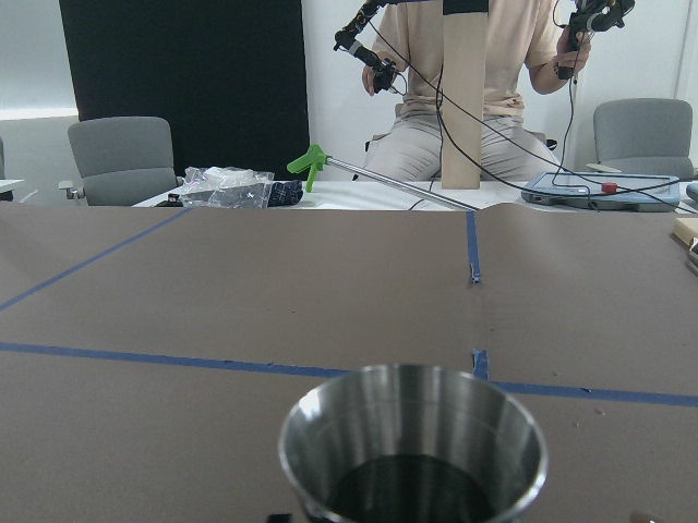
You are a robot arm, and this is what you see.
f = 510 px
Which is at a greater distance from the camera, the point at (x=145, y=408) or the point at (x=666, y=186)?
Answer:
point at (x=666, y=186)
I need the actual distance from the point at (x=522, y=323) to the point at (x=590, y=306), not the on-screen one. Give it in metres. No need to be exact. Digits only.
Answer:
0.06
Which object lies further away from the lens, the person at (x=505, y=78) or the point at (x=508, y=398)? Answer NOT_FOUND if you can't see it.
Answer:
person at (x=505, y=78)
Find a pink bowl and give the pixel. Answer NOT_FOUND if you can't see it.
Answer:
NOT_FOUND
